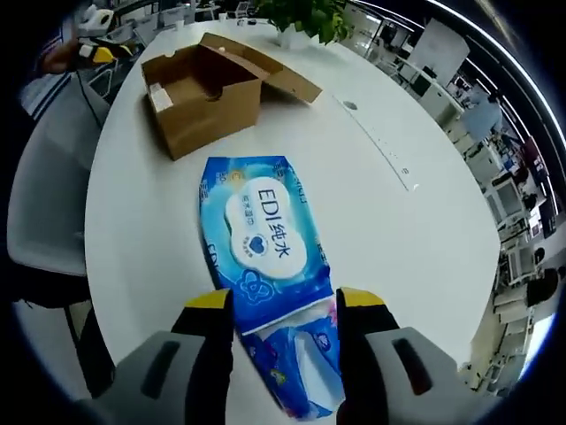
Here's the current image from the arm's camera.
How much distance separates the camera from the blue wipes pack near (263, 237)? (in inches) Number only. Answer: 6.9
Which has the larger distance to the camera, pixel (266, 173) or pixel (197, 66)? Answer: pixel (197, 66)
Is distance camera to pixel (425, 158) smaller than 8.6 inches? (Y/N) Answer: N
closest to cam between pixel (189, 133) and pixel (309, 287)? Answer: pixel (309, 287)
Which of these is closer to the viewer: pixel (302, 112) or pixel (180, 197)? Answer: pixel (180, 197)
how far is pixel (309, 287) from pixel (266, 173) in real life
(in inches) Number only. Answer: 5.1
